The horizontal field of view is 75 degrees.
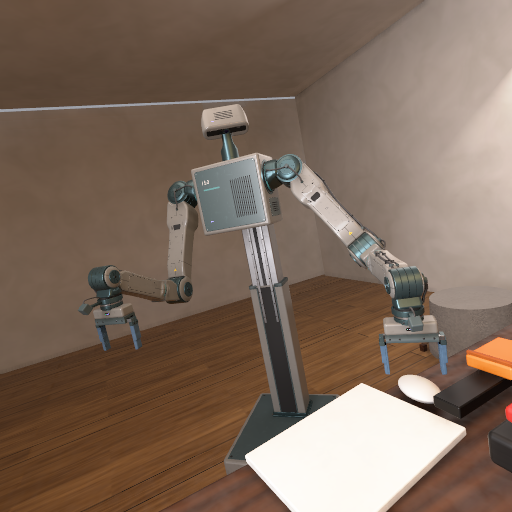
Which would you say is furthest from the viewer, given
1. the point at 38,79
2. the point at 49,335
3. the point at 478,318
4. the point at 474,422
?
the point at 49,335

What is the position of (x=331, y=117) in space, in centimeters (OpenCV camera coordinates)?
(102.3, -187.7, 454.4)

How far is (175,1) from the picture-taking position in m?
2.442

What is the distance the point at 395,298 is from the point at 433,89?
329.1 cm

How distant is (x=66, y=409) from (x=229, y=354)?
1376 mm

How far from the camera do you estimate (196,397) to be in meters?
2.470

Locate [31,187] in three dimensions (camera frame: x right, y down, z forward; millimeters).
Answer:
(-2578, -787, 3850)

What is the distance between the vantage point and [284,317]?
1530 millimetres

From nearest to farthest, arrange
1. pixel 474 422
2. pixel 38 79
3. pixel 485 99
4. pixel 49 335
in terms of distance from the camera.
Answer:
1. pixel 474 422
2. pixel 485 99
3. pixel 38 79
4. pixel 49 335

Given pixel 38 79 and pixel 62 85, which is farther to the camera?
pixel 62 85

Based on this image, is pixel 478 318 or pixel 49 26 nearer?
pixel 478 318

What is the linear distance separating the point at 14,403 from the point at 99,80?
3.175 m

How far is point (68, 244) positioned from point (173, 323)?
5.295 feet

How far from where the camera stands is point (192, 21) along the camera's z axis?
2725 millimetres

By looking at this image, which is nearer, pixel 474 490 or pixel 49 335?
pixel 474 490

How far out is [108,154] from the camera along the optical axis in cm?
417.3

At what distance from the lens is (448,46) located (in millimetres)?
3000

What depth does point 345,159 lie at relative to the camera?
4489mm

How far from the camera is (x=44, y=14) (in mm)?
2314

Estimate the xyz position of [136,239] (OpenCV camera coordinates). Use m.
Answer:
(-1.551, -0.214, 4.352)

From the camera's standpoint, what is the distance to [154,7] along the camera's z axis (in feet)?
8.082

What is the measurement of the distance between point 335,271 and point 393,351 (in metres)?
2.722

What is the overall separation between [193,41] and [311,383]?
3065 millimetres
